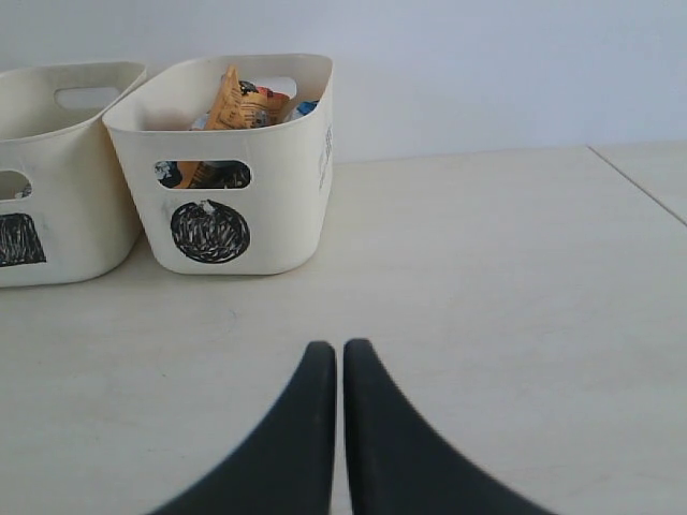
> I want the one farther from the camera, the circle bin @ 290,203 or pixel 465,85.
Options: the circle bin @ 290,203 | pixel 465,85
pixel 465,85
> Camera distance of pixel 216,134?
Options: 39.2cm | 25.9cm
39.2cm
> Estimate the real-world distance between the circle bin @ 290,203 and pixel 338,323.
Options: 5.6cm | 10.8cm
10.8cm
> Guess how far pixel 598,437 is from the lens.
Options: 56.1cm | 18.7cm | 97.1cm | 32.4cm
32.4cm
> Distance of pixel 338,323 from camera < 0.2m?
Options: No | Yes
No
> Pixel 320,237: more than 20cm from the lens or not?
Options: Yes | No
Yes
